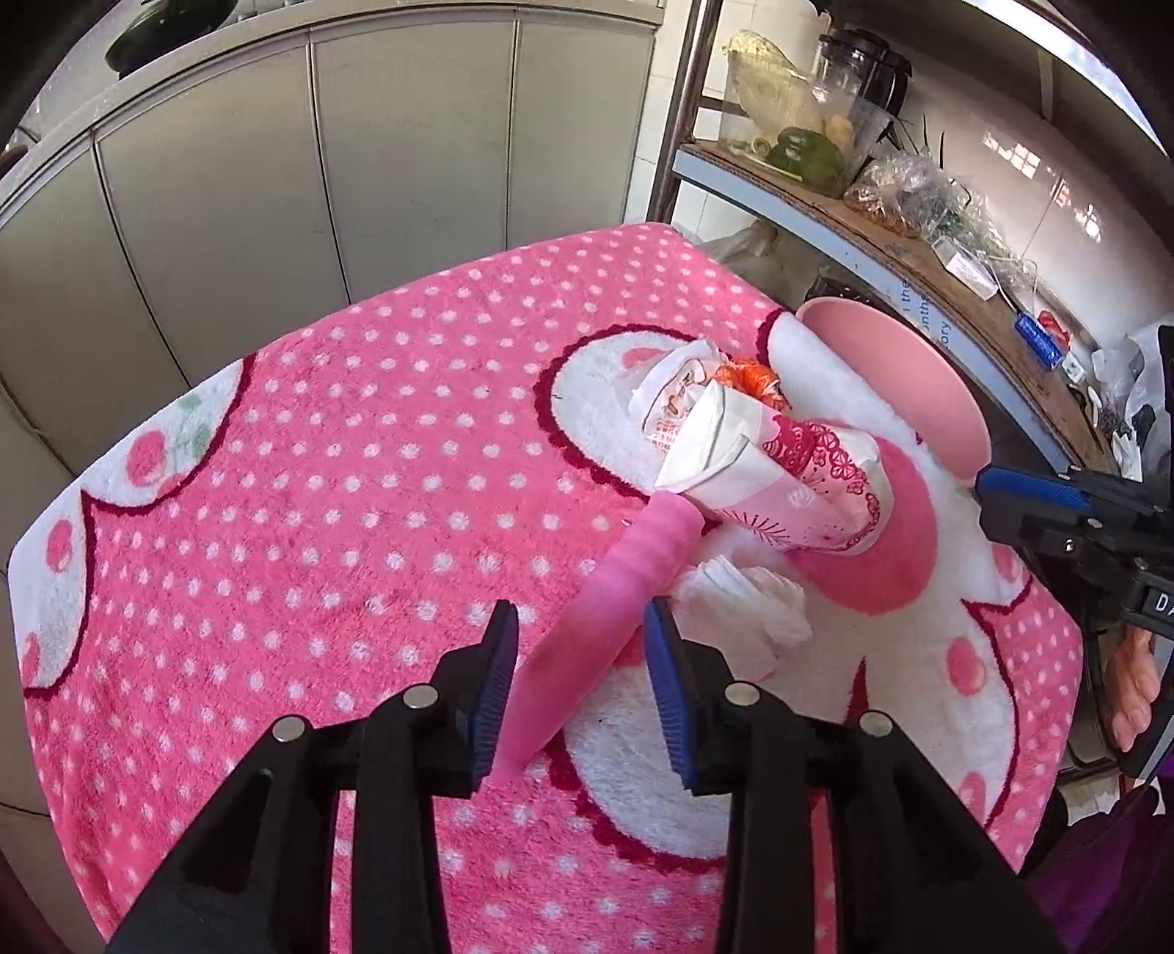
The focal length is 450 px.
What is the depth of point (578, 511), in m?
0.172
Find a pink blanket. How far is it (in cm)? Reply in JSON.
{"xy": [323, 521], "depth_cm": 15.4}
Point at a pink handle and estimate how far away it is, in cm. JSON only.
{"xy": [601, 617], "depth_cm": 13.1}
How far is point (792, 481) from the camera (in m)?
0.128
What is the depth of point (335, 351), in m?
0.191
